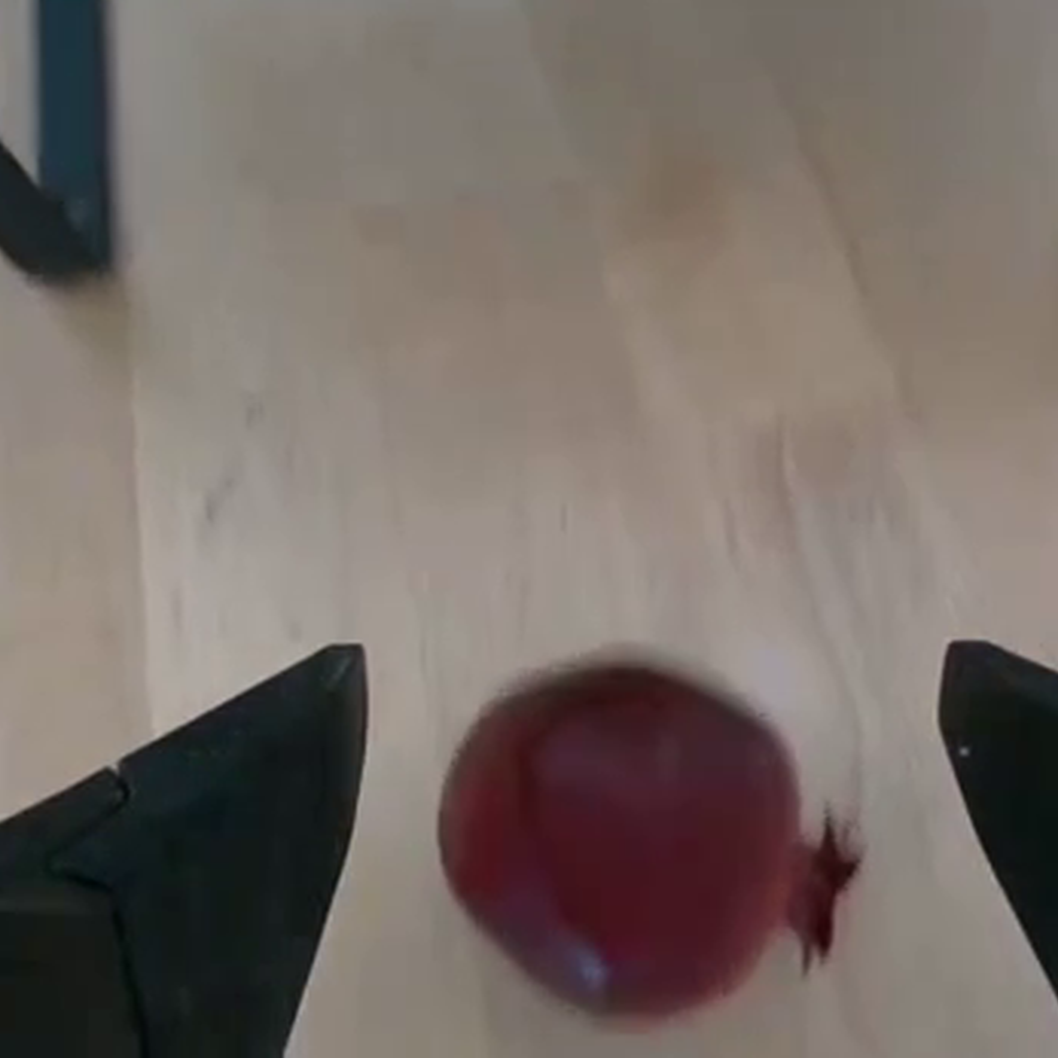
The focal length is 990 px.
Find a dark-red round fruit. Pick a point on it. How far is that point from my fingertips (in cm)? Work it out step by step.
Where the fingertips would meet: pixel (653, 681), depth ≈ 10.9 cm
Dark-red round fruit: pixel (623, 839), depth ≈ 11.6 cm
Ahead = object depth − fingertip depth = 11.6 − 10.9 = 0.7 cm
Right of the fingertips ≈ -0.3 cm
Down from the fingertips ≈ 2.0 cm
Straight-line distance = √(ahead² + right² + down²) = √(0.7² + (-0.3)² + 2.0²) = 2.1 cm
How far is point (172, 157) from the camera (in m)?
0.213
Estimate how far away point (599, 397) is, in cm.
18.4
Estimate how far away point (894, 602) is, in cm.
16.5
